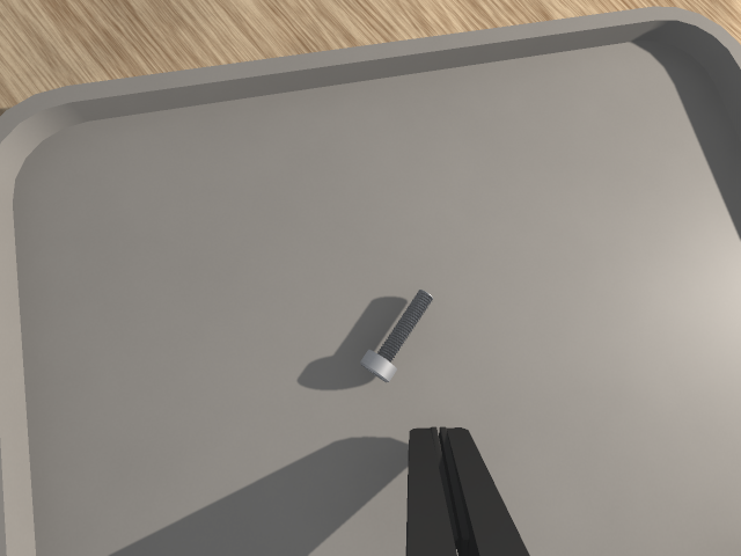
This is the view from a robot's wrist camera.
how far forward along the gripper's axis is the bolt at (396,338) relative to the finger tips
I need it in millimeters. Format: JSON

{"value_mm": 19}

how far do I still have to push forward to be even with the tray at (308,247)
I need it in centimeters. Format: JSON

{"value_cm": 4.5}

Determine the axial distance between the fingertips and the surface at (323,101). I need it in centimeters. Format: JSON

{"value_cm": 8.4}

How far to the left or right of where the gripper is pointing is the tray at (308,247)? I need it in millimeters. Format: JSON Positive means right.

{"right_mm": -42}

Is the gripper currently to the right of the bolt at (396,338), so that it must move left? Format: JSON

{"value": true}

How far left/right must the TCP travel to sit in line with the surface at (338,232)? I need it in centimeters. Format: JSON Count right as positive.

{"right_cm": -3.2}

